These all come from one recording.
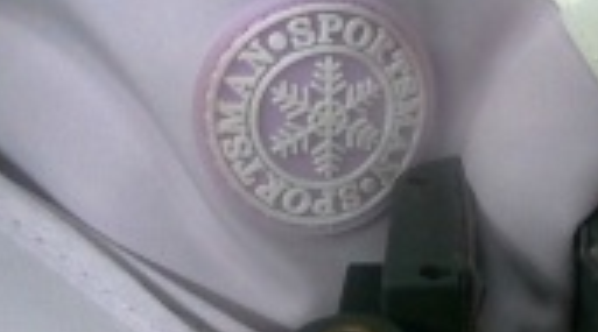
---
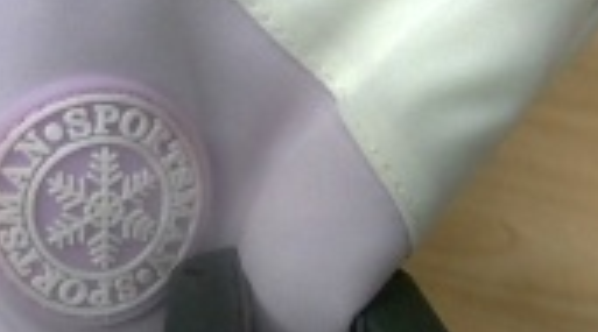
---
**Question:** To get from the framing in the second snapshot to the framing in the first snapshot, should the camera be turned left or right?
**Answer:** left

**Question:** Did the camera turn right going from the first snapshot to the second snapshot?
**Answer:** yes

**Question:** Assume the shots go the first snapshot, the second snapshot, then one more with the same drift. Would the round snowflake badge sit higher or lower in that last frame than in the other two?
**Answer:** lower

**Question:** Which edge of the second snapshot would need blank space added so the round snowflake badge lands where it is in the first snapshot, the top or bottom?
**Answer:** bottom

